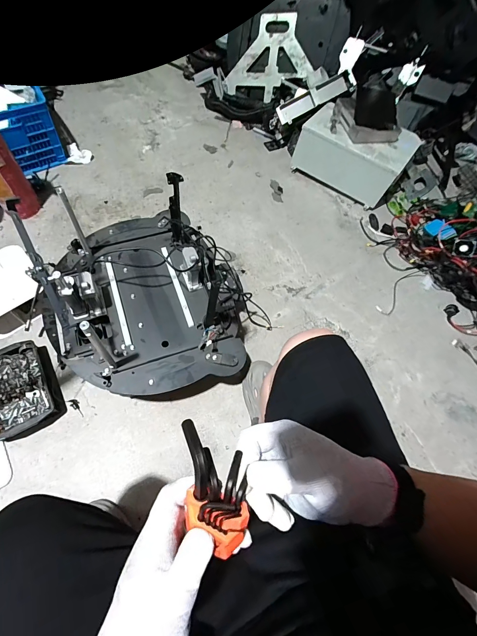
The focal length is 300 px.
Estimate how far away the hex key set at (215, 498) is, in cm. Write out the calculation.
Edge pixels: (186, 419), (224, 560)
Actual span ≈ 11.9 cm
Apparent span = √((224 − 186)² + (560 − 419)²) = 146 px
Distance from the camera = focal length × actual span ÷ apparent span = 300 × 11.9 ÷ 146 = 24.5 cm
